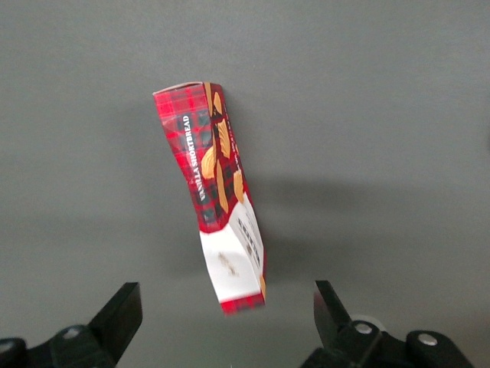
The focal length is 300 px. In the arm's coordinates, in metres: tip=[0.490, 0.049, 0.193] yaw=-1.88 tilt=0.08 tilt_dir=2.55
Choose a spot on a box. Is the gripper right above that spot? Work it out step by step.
Box: at (218, 195)
Spot straight below the gripper: (237, 206)
Gap right in the picture ≈ -0.015 m
Gap up in the picture ≈ 0.020 m
Picture right, in the arm's axes = (cos(yaw), sin(yaw)) = (cos(-1.88), sin(-1.88)) = (-0.304, -0.953)
Picture up, in the arm's axes = (-sin(yaw), cos(yaw)) = (0.953, -0.304)
Move = gap right × picture right + gap up × picture up = -0.015 × (-0.304, -0.953) + 0.020 × (0.953, -0.304) = (0.024, 0.008) m
New position = tip + move = (0.490, 0.049) + (0.024, 0.008) = (0.514, 0.057) m
Distance to move = √(0.024² + 0.008²) = 0.025 m
Lined up (within 0.02 m)? 0.025 ≥ 0.02, so no
